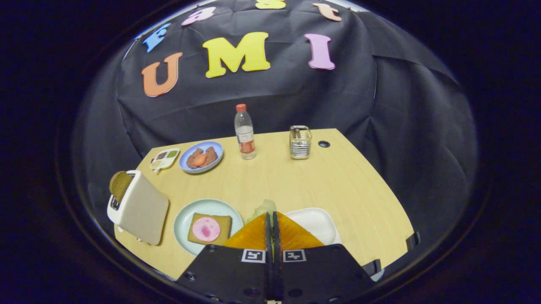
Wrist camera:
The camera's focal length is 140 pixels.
**Less than 6.8 inches between the lens and the white tray at <314, 223>? Yes or no?**
No.

**At what distance from the camera does the pale green plate at <182, 219> appear?**
Around 10.3 inches.

**How far off is the spot at <355, 184> from whoever took this picture?**
Around 14.8 inches.

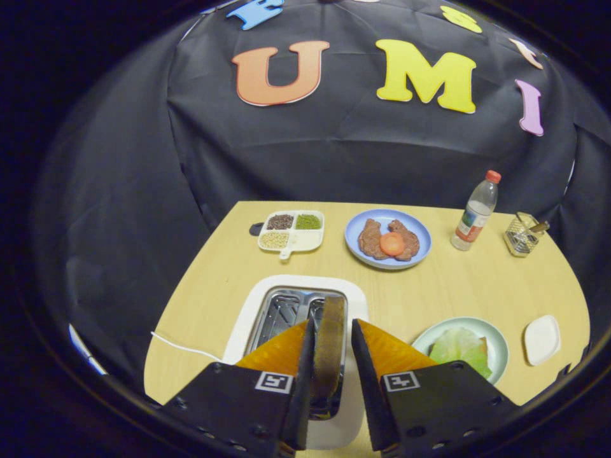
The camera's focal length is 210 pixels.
**Less than 40 inches between the lens and the blue plate at <387, 262>? Yes or no?**
Yes.

**At what distance from the camera does the plastic bottle at <475, 213> appear?**
Around 12.9 inches.

**How far off is the spot at <204, 286> from whoever took this picture?**
Around 15.2 inches.

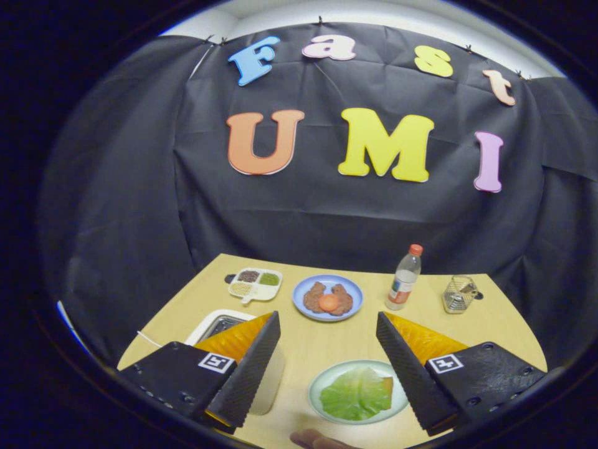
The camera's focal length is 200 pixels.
**Less than 42 inches between the lens and the blue plate at <306, 289>? Yes or no?**
Yes.

**At what distance from the camera does the plastic bottle at <404, 279> appear?**
Around 17.2 inches.

**How far off is the spot at <292, 160> from whoever took this picture?**
Around 28.6 inches.

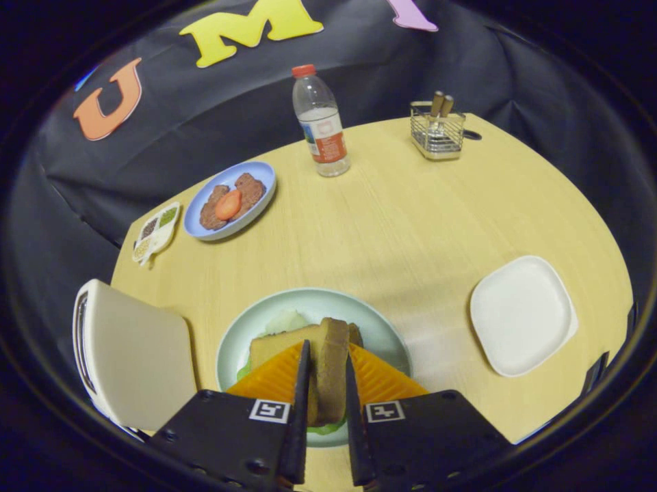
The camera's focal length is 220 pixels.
**Less than 6.2 inches between the lens and the spot at <331, 398>? Yes or no?**
Yes.

**At what distance from the camera does the small divided dish at <157, 231> appear?**
Around 15.5 inches.

**How far off is the blue plate at <261, 179> from whoever took this picture?**
Around 15.8 inches.

